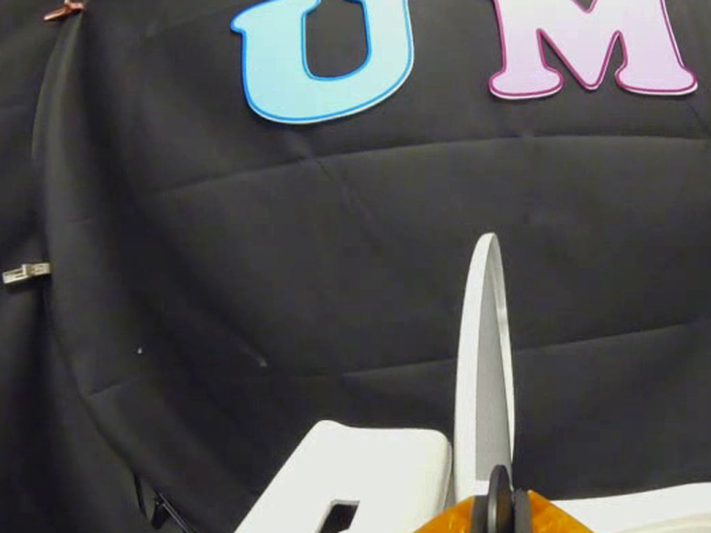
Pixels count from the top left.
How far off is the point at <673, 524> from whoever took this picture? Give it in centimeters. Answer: 35.2 cm
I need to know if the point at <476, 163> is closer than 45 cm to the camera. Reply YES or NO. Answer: NO
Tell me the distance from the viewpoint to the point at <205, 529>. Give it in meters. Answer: 0.899 m
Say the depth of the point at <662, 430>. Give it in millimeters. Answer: 624 mm
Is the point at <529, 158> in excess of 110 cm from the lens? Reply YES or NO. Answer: NO
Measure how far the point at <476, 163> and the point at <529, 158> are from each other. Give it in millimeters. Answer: 81 mm
